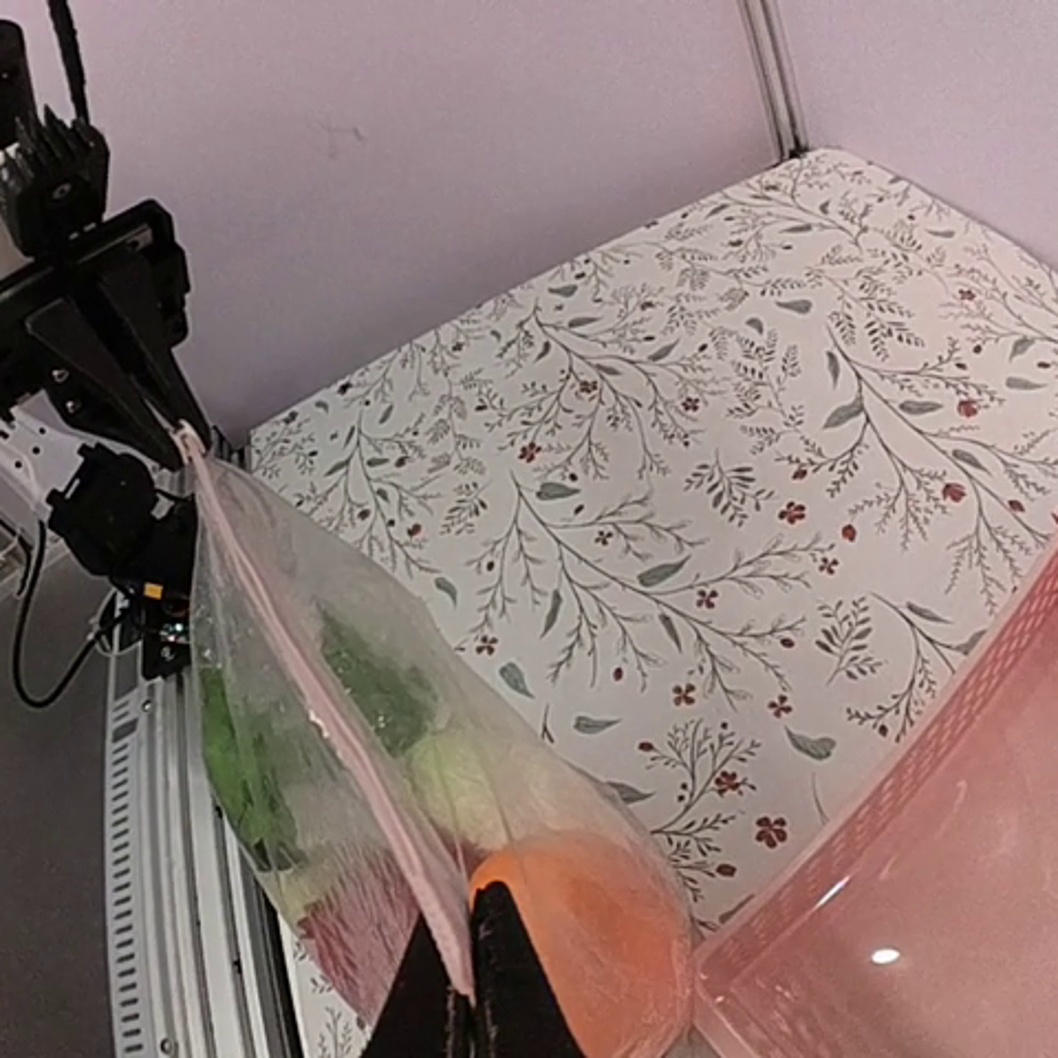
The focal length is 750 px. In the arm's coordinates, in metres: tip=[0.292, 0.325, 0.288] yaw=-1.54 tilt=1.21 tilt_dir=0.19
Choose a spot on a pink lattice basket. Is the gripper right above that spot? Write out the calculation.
Pink lattice basket: pixel (973, 915)
Spot straight below the gripper: (703, 1009)
Gap right in the image ~ 0.132 m
Gap up in the image ~ 0.012 m
Image right, in the arm's axes = (cos(yaw), sin(yaw)) = (cos(-1.54), sin(-1.54)) = (0.031, -1.000)
Image up, in the arm's axes = (-sin(yaw), cos(yaw)) = (1.000, 0.031)
Move = gap right * image right + gap up * image up = 0.132 * (0.031, -1.000) + 0.012 * (1.000, 0.031) = (0.016, -0.132) m
New position = tip + move = (0.292, 0.325) + (0.016, -0.132) = (0.308, 0.193) m
Distance to move = sqrt(0.016**2 + (-0.132)**2) = 0.133 m
Lined up (within 0.02 m)? 0.133 >= 0.02, so no
